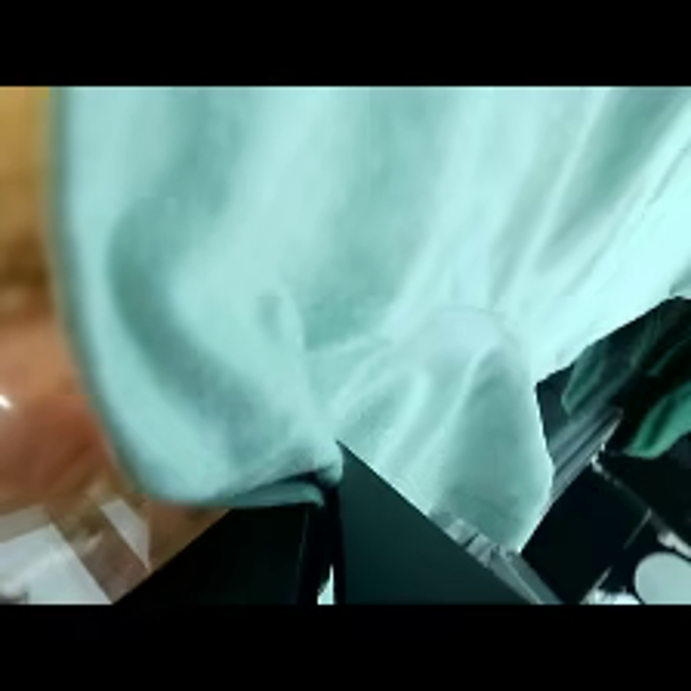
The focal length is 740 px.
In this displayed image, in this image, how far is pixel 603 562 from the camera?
67.1 centimetres

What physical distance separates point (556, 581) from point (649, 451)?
0.824 ft

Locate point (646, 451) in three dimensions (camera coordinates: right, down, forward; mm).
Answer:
(375, 110, 856)

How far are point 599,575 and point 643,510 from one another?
7.1cm

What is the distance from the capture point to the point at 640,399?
0.82 meters

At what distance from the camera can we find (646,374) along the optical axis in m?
0.81

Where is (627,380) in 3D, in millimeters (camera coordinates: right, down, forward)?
(322, 25, 780)

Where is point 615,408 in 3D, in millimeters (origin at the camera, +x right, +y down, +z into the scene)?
(316, 55, 796)

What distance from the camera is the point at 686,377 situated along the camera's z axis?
0.79m

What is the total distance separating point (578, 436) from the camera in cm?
72.8

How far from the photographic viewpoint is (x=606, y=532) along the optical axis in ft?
2.20

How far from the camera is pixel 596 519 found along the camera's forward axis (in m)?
0.68

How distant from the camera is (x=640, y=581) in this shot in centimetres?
65.4

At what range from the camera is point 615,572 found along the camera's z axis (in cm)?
66.7
